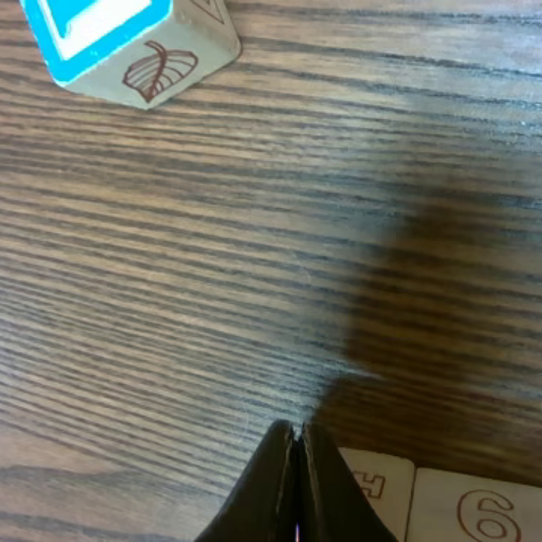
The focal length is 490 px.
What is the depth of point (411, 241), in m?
0.11
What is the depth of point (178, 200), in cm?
12.5
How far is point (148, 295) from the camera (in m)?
0.13
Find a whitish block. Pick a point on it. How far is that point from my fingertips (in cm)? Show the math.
Where the fingertips would meet: at (294, 448), depth: about 9.5 cm
Whitish block: at (130, 50), depth: about 9.2 cm
Forward = object depth - fingertip depth = 9.2 - 9.5 = -0.3 cm
Right of the fingertips: about -3.1 cm
Down from the fingertips: about -7.6 cm
Distance = sqrt(forward^2 + right^2 + down^2) = sqrt((-0.3)^2 + (-3.1)^2 + (-7.6)^2) = 8.2 cm
